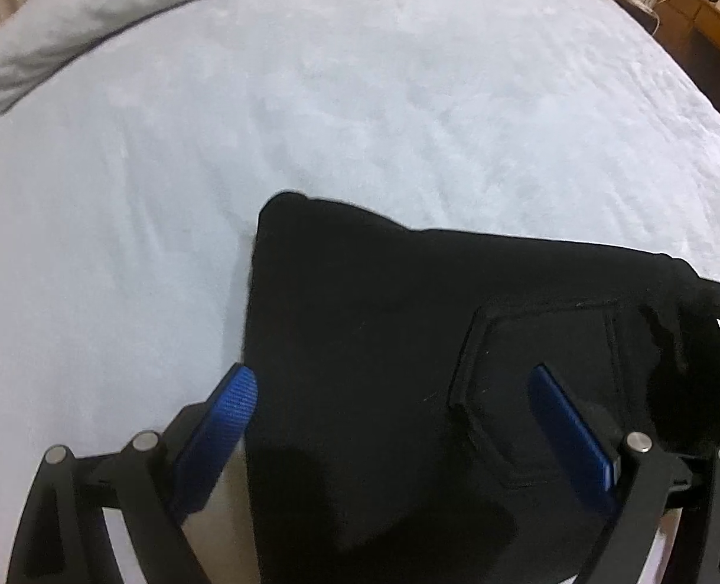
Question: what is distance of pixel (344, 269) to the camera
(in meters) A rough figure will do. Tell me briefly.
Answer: Pixel (344, 269) appears at a camera distance of 0.16 m.

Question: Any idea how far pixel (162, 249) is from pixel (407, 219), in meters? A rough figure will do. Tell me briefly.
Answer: The vector from pixel (162, 249) to pixel (407, 219) has a length of 0.17 m.

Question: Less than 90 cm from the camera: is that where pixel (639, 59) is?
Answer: Yes

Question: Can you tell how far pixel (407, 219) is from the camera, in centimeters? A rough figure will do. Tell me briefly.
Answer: The range from the camera to pixel (407, 219) is 24 cm.

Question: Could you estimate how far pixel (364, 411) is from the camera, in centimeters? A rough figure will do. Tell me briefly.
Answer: From where the picture was taken, pixel (364, 411) is about 14 cm away.

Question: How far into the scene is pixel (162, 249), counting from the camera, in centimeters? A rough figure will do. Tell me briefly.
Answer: From the viewpoint of this photo, pixel (162, 249) is 21 cm away.

